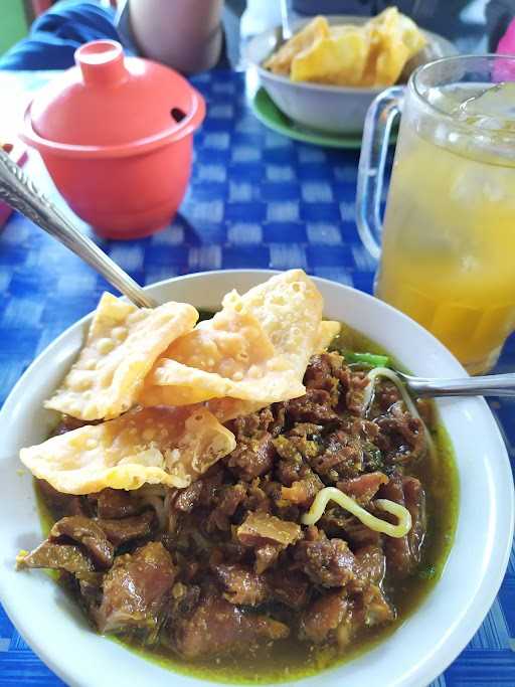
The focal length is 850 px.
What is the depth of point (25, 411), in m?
0.375
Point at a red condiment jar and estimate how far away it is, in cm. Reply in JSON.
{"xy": [118, 139], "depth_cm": 45.5}
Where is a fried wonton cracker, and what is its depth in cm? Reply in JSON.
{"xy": [133, 452], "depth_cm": 35.1}
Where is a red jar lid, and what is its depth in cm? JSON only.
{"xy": [112, 105], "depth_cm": 45.4}
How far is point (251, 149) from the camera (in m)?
0.603
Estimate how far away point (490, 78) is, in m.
0.418
